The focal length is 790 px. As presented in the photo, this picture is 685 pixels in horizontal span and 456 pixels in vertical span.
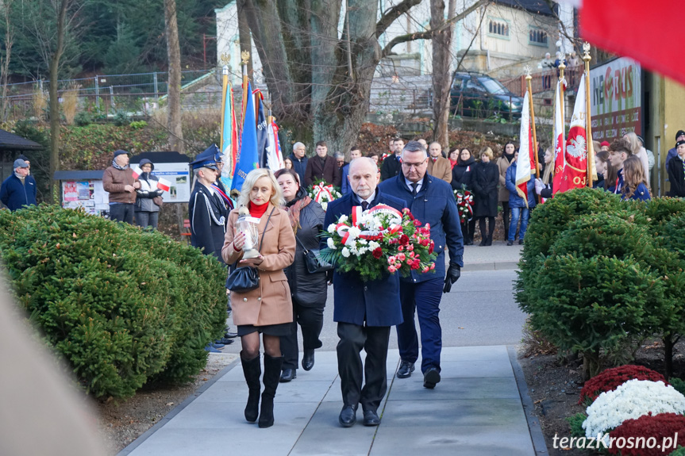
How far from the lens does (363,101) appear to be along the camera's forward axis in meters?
19.1

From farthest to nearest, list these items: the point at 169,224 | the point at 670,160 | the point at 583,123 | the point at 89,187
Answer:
the point at 169,224
the point at 89,187
the point at 670,160
the point at 583,123

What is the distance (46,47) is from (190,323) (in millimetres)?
33030

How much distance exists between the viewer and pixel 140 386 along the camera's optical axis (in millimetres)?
6027

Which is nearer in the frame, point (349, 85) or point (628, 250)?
point (628, 250)

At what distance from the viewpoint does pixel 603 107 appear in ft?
61.9

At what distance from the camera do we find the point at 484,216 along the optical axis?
59.2ft

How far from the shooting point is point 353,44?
18.8m

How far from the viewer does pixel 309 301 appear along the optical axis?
25.2 ft

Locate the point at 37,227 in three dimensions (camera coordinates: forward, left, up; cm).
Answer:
(624, 240, 1)

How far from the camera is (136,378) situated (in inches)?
235

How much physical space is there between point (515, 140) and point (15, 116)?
23199 millimetres

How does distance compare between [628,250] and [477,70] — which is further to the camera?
[477,70]

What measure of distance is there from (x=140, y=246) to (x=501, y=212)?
17703 millimetres

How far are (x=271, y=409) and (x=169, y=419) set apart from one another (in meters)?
0.89

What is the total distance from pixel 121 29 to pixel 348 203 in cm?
4467

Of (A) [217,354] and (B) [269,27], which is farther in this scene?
(B) [269,27]

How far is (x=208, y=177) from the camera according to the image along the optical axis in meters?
9.76

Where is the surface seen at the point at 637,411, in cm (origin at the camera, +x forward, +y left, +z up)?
(493, -184, -114)

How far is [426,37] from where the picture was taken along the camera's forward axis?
62.3ft

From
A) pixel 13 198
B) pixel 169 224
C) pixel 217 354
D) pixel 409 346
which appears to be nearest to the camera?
pixel 409 346

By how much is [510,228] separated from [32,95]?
91.2 feet

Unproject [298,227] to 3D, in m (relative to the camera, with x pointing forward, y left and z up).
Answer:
(7.67, 0.42, 0.01)
